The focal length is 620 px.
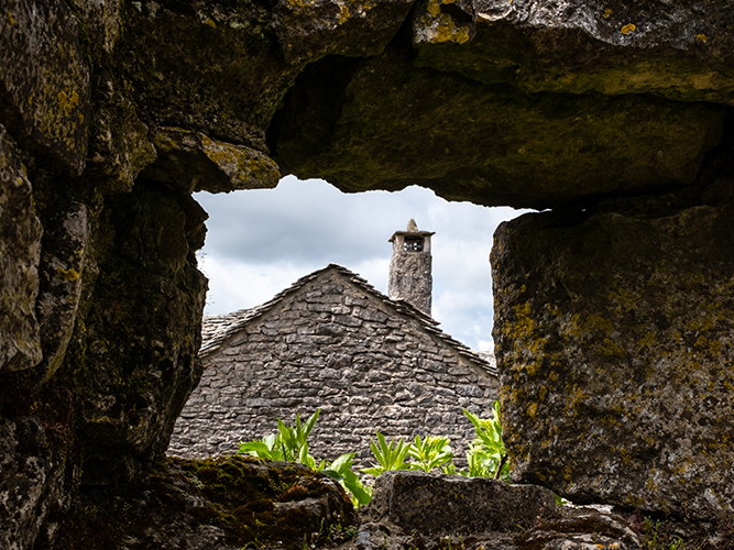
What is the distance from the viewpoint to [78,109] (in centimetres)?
158

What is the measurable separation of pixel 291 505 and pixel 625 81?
2.03 meters

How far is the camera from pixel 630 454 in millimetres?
2660

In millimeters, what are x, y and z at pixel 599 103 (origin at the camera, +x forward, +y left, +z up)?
(2542, -946, 697)

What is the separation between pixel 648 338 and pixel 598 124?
0.96 metres

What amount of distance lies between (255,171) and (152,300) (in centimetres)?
61

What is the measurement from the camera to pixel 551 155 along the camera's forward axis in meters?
2.85

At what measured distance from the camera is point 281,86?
2252 mm

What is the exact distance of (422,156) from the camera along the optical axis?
2.80m

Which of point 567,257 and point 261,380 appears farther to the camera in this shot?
point 261,380

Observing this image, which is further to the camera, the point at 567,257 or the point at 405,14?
the point at 567,257

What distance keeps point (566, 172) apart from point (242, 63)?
165cm

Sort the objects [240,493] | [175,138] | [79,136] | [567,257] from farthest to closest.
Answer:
[567,257] > [240,493] > [175,138] > [79,136]

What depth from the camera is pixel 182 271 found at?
2510 millimetres

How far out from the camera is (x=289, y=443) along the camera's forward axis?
21.6 feet

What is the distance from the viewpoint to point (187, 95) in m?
2.08

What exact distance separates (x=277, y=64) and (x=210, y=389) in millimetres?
8232

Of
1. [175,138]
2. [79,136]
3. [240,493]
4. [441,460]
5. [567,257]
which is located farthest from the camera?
[441,460]

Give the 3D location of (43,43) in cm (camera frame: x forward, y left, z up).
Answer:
(138, 73, 52)

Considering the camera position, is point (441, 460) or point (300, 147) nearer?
point (300, 147)

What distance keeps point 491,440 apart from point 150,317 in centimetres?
566

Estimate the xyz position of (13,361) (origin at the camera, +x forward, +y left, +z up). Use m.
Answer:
(1.26, 0.73, -0.18)

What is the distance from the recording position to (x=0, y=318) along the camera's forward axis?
3.99ft
